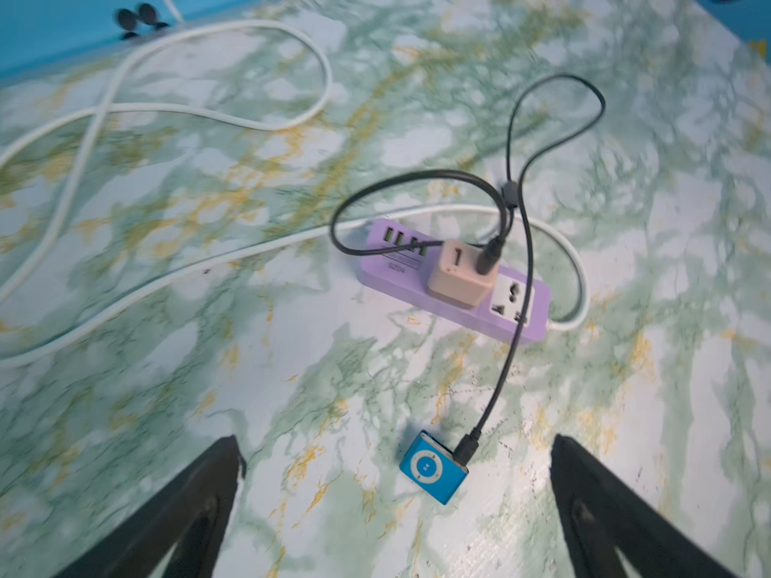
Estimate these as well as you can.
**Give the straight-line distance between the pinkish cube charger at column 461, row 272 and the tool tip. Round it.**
6 inches

